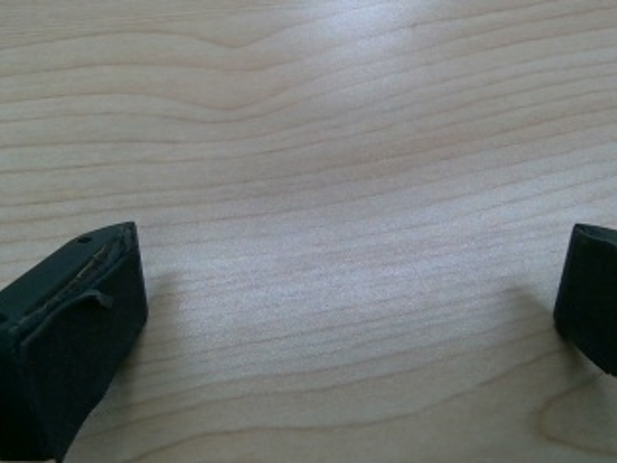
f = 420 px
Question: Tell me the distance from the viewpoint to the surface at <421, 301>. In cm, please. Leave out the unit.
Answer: 9.8

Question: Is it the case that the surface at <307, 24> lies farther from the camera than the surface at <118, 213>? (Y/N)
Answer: Y.

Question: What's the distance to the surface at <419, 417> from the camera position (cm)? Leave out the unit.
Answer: 8.8

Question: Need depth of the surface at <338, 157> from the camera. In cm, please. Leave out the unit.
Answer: 11.4

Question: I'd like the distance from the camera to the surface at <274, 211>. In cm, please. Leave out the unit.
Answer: 10.8

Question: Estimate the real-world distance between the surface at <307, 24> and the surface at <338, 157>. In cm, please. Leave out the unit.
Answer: 5.2

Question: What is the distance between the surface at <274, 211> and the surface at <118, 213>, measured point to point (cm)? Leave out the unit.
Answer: 4.0

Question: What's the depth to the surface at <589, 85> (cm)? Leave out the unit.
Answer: 12.4

